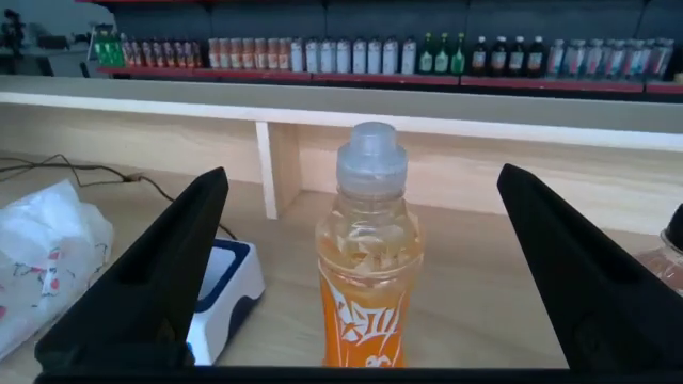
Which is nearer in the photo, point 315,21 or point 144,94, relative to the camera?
point 144,94

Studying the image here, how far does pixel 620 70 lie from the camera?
1.405m

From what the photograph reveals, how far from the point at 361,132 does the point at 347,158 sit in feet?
0.045

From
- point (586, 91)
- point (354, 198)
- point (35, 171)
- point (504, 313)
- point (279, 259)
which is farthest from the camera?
point (586, 91)

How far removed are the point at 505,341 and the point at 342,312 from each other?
0.212 m

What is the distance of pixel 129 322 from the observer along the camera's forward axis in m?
0.064

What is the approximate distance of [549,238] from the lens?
95 mm

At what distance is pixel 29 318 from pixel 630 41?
199.3 centimetres

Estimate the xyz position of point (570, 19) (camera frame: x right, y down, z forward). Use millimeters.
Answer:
(1050, -805, 1526)

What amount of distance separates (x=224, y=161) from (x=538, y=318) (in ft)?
1.718

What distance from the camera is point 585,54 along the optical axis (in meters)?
1.403

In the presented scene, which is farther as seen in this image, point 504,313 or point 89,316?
point 504,313

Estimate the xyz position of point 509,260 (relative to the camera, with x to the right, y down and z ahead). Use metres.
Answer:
(0.213, 0.078, 0.426)

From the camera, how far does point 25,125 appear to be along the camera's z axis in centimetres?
75.6

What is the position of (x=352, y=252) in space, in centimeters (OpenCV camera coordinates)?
(0.8, 2.9, 18.2)

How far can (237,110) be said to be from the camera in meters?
0.461

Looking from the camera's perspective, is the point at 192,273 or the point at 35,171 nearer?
the point at 192,273

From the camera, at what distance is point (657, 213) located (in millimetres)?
445

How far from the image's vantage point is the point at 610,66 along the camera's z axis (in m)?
1.396

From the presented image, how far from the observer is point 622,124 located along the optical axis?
38.0 cm

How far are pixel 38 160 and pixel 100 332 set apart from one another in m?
0.939

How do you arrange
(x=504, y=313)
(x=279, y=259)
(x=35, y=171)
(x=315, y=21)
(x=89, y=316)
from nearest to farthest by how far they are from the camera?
(x=89, y=316) → (x=504, y=313) → (x=279, y=259) → (x=35, y=171) → (x=315, y=21)

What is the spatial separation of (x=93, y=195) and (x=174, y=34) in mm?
2079
